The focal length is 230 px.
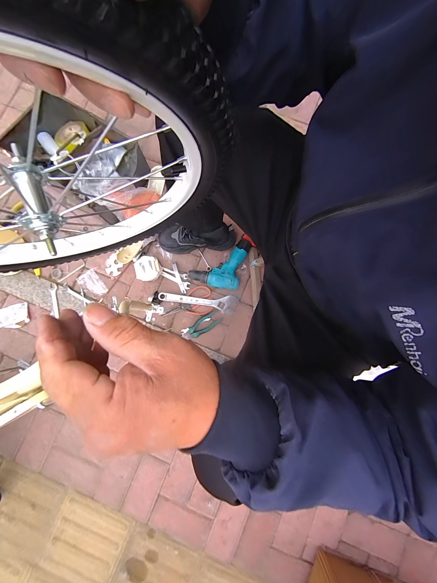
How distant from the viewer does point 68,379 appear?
126mm

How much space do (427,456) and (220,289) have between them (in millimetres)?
699

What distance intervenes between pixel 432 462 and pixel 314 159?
0.967 ft

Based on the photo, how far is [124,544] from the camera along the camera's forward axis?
71.2cm

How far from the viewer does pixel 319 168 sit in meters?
0.24

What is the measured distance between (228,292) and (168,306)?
228 millimetres

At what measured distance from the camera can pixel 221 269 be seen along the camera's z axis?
0.83 m

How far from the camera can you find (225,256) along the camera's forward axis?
866mm

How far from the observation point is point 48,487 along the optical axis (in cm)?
73.9

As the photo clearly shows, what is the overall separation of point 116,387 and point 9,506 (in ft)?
3.39

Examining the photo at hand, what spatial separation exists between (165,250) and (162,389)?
775mm

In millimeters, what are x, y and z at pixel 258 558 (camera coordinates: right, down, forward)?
(129, 856, 734)

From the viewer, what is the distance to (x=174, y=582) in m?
0.69

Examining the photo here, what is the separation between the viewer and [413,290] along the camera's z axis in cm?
16.9

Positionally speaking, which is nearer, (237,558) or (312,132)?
(312,132)

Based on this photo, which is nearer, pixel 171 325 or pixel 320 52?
pixel 320 52

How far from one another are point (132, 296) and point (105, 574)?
0.85 m

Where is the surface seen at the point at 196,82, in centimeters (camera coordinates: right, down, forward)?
(-1.4, -13.3, 14.6)

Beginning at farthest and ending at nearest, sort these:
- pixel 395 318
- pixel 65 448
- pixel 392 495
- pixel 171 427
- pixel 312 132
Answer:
pixel 65 448, pixel 312 132, pixel 392 495, pixel 395 318, pixel 171 427

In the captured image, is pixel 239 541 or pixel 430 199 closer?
pixel 430 199

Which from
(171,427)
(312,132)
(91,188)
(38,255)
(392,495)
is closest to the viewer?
(171,427)

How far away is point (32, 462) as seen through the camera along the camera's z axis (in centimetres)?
74.7

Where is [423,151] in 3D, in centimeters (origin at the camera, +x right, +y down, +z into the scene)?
(16.1, -11.0, 18.0)
